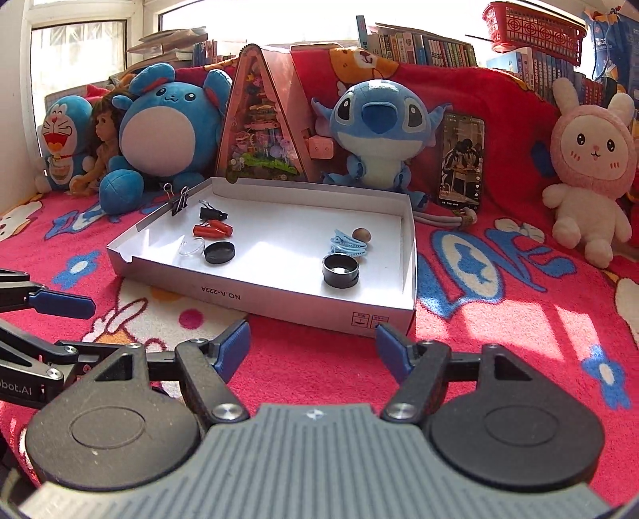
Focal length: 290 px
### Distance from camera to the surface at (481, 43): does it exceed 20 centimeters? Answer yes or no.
yes

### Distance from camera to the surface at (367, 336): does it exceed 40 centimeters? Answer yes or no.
no

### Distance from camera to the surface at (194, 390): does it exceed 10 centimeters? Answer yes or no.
no

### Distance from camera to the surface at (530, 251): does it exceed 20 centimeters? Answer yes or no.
yes

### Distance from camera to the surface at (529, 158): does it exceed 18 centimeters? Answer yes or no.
yes

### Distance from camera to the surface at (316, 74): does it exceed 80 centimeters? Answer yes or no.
no

